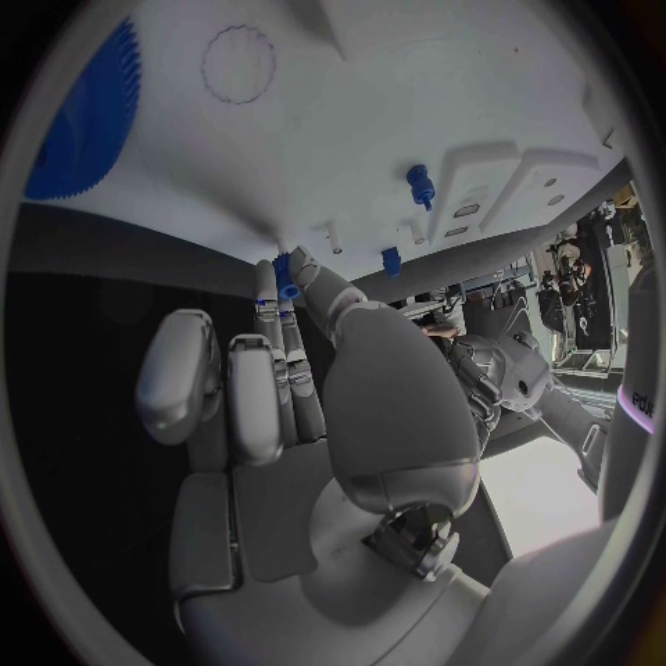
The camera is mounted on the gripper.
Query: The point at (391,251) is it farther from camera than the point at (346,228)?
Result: Yes
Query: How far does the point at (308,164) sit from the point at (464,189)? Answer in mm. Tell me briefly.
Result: Looks like 104 mm.
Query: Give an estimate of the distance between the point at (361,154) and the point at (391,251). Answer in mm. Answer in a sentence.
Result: The distance is about 123 mm.
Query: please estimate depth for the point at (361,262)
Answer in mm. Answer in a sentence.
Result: I'd estimate 214 mm.
